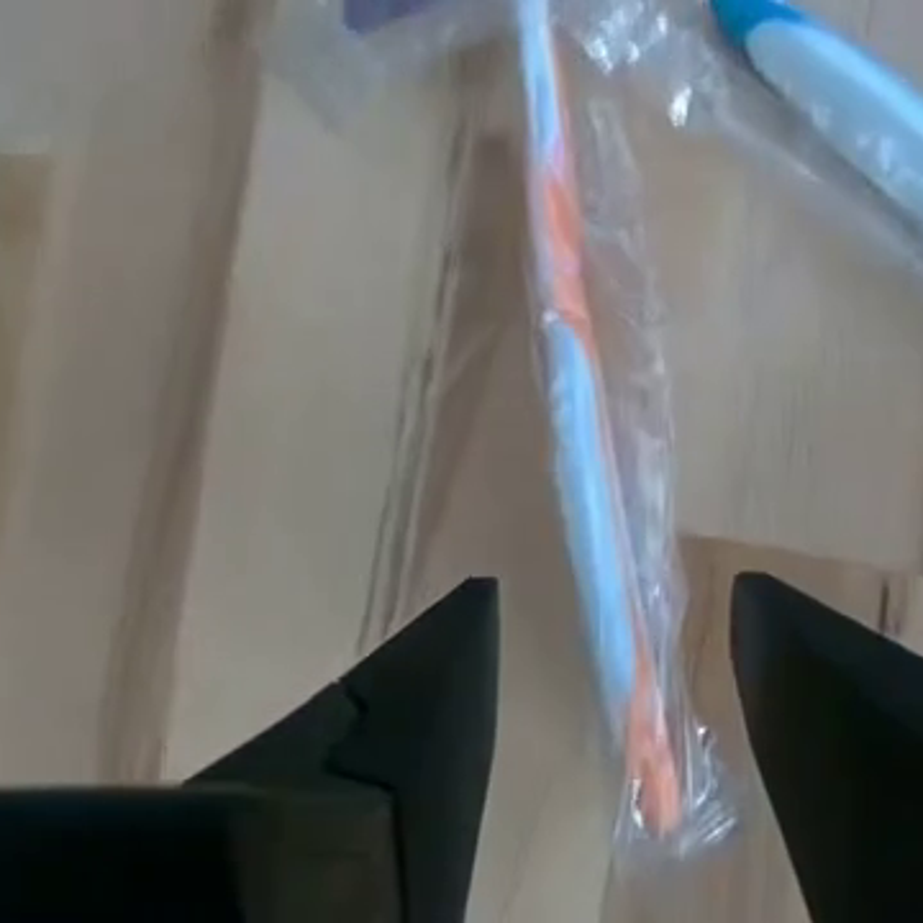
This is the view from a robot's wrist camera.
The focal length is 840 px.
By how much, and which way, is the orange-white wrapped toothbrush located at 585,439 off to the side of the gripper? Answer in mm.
left: 5 millimeters
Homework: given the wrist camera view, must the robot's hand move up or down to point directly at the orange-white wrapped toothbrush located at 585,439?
up
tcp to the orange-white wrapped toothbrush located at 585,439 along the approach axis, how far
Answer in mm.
about 33 millimeters
